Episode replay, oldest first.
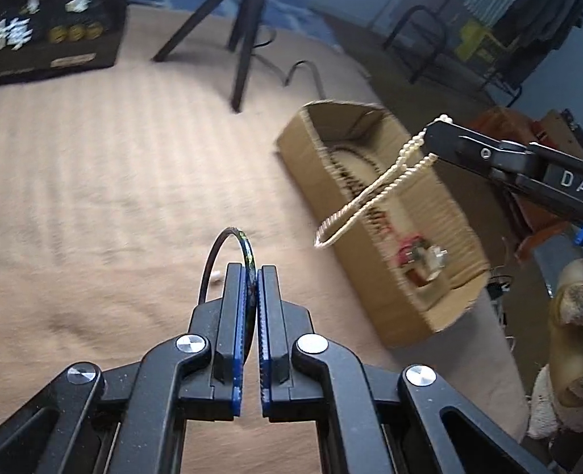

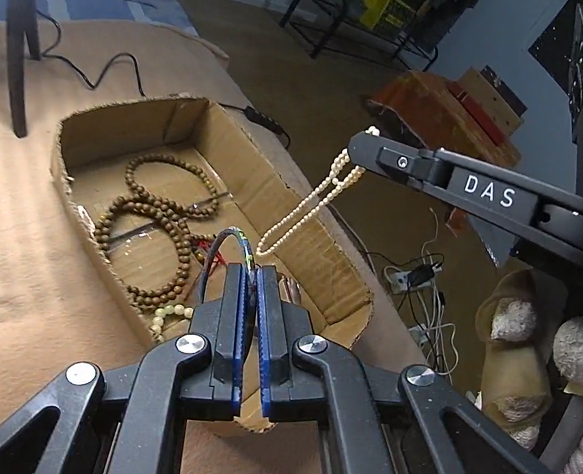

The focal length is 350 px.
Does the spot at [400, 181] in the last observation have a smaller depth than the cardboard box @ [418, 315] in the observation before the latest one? Yes.
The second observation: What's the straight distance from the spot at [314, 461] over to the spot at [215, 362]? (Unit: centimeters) 24.3 cm.
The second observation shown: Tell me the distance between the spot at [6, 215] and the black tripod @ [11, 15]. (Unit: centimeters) 17.7 cm.
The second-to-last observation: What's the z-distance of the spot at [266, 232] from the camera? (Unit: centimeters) 32.4 cm.
